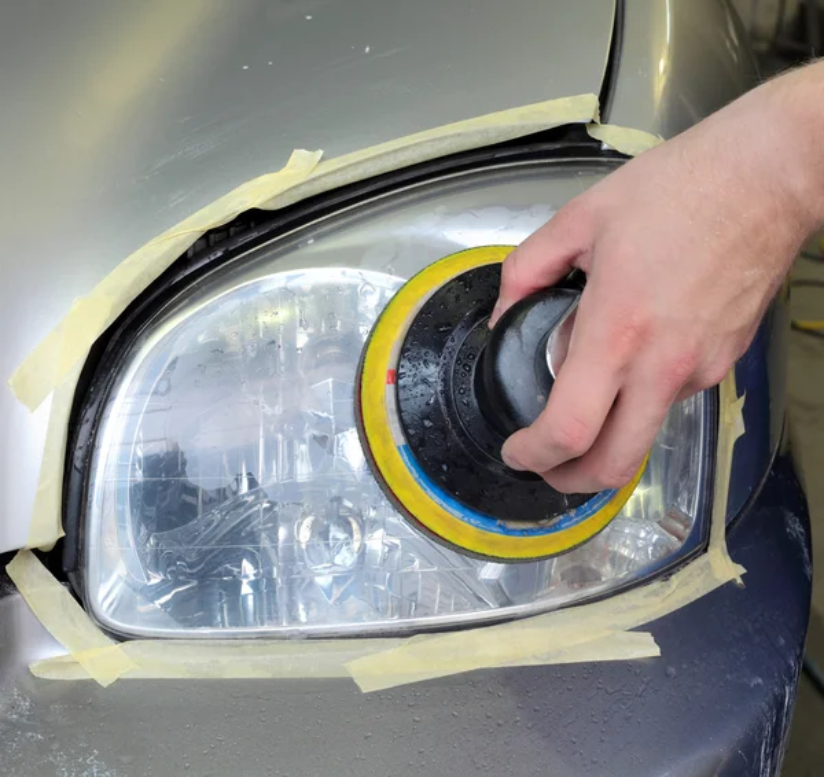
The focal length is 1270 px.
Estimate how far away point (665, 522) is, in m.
0.660
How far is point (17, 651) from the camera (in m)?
0.583
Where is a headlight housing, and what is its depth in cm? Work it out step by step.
Pixel: (290, 456)
Endpoints: (87, 494), (707, 396)
Size in the image = sqrt((707 - 87)^2 + (494 - 396)^2) = 628 px
Real size: about 30.6 cm
Distance from the camera = focal length * real size / size in the image = 1270 * 30.6 / 628 = 61.9 cm
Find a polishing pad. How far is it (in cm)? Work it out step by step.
Pixel: (460, 422)
Endpoints: (403, 287), (518, 559)
Size in the image = sqrt((518 - 403)^2 + (559 - 287)^2) = 295 px
Real size: about 14.2 cm
Distance from the camera = focal length * real size / size in the image = 1270 * 14.2 / 295 = 61.1 cm
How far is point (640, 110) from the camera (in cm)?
67.1
